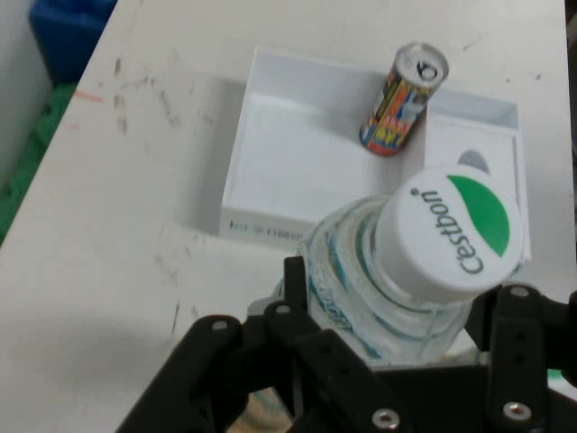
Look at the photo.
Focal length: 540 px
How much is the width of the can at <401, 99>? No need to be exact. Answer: 5 centimetres.
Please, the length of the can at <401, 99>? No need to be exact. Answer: 14 centimetres.
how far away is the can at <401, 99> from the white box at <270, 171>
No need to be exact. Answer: 16 centimetres.
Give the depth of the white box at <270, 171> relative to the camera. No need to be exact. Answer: 61 centimetres.
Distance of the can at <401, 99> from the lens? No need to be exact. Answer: 55 centimetres.
